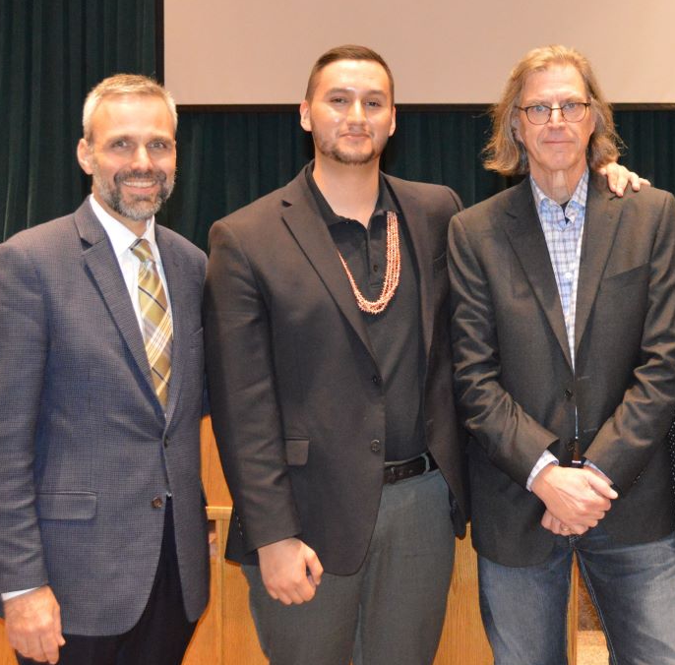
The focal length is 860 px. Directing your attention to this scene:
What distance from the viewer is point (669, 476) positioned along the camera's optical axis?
1.97 meters

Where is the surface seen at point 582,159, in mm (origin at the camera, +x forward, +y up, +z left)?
(2054, 414, -586)

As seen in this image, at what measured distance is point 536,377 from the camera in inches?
76.3

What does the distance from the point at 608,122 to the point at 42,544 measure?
5.37ft

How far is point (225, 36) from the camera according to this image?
4.91 metres

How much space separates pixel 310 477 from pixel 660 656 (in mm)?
859

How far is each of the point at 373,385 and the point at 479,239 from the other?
44 cm

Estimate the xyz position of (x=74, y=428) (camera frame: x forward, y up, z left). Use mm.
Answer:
(1762, -198, 542)

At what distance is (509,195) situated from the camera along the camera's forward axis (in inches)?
82.2

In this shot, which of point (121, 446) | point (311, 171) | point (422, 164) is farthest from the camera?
point (422, 164)

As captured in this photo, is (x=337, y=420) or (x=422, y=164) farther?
(x=422, y=164)

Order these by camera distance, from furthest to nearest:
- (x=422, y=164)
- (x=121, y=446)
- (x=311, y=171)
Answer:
1. (x=422, y=164)
2. (x=311, y=171)
3. (x=121, y=446)

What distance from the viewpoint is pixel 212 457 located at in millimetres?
2493

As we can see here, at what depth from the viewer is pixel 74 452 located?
1.76 m

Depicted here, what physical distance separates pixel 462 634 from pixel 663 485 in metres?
0.81

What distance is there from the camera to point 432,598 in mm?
2008

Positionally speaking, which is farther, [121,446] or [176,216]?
[176,216]

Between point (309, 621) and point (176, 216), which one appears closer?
point (309, 621)

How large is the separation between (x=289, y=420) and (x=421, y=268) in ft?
1.59

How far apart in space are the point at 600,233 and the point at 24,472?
135 centimetres

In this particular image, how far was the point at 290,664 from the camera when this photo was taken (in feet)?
6.36

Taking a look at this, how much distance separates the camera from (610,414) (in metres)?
1.93

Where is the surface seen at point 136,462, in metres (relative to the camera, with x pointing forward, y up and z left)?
(1.80, -0.27, 0.42)
